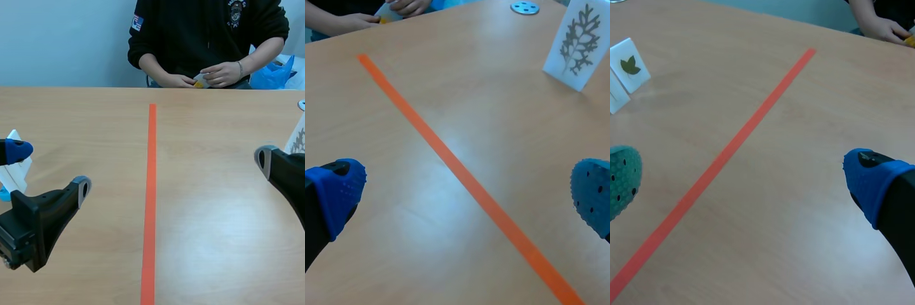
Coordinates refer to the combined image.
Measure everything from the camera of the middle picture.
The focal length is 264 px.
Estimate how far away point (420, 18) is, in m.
0.626
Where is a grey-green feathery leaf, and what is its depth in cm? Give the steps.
Pixel: (579, 41)
Edges: (566, 35), (597, 45)
Apparent span = √((597 - 566)² + (45 - 35)²) = 33 px
Physical span ≈ 5.7 cm
Depth = focal length · physical span / apparent span = 264 · 5.7 / 33 = 45.6 cm
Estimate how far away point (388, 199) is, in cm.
33.3
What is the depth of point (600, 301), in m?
0.273
